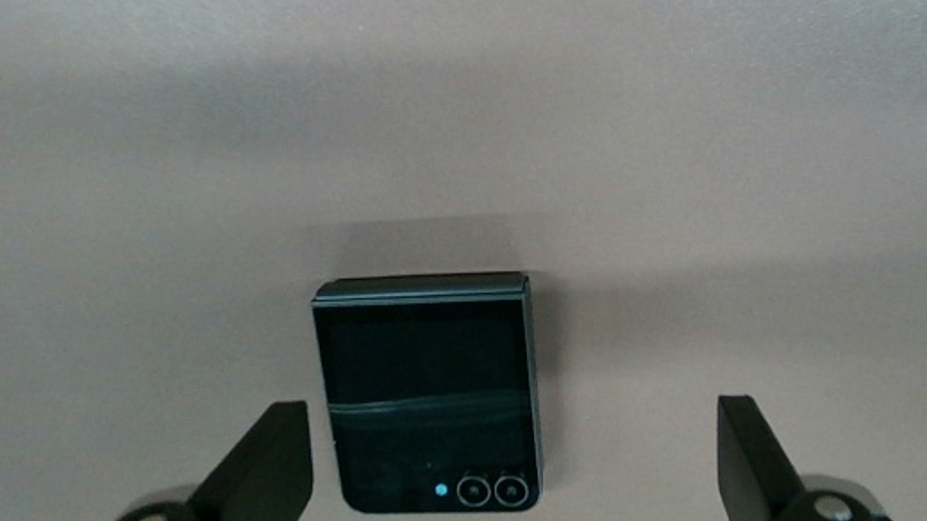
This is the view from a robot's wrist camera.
What's the minimum gripper opening that fits around the black phone at (425, 354) (cm)? Roughly is fine. Don't use digits.
Answer:
seven centimetres
In this picture, how far from the camera is the black phone at (425, 354) (cm)? Roughly is fine. Don't use digits.
Answer:
twenty-three centimetres
